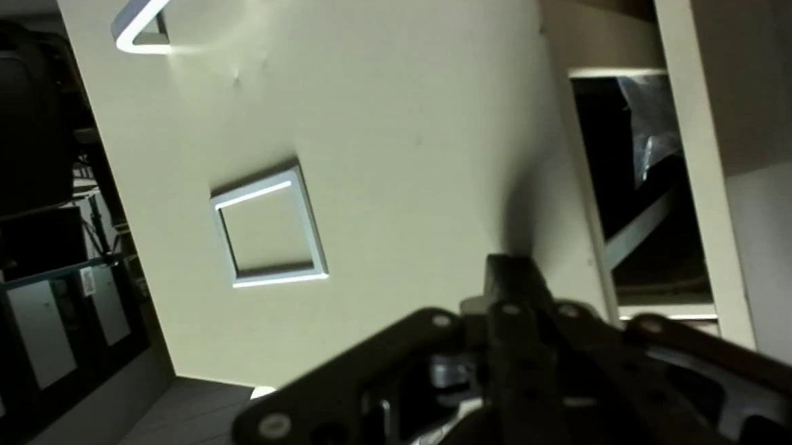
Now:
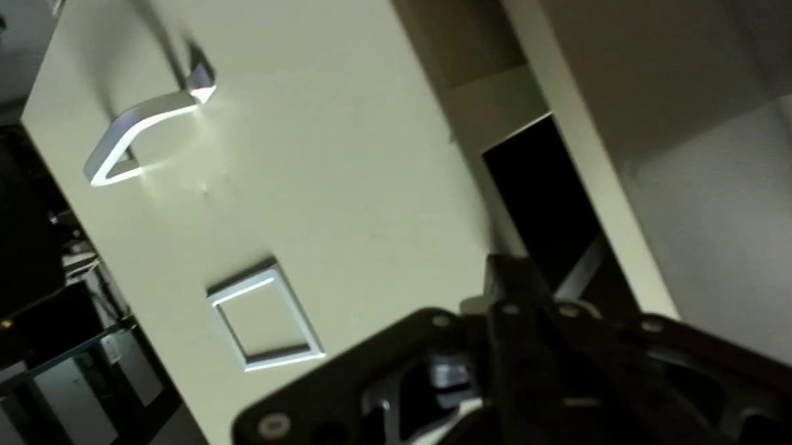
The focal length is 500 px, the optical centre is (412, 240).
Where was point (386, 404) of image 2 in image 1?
on the gripper
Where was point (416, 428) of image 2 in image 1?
on the gripper
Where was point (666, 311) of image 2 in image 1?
[724, 248]
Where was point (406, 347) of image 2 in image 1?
on the gripper
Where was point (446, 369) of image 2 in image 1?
moved
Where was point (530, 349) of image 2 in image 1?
on the gripper
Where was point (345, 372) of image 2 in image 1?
on the gripper
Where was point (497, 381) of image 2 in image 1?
on the gripper
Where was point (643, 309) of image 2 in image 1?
[702, 244]
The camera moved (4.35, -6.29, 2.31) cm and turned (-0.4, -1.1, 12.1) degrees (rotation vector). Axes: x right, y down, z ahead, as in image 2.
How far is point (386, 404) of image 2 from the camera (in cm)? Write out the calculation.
Match in image 1: it moves with the camera, so can't triangulate
Depth by eye ≈ 10.1 cm
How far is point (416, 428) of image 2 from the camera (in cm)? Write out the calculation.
Match in image 1: it moves with the camera, so can't triangulate
Depth by eye ≈ 11.6 cm
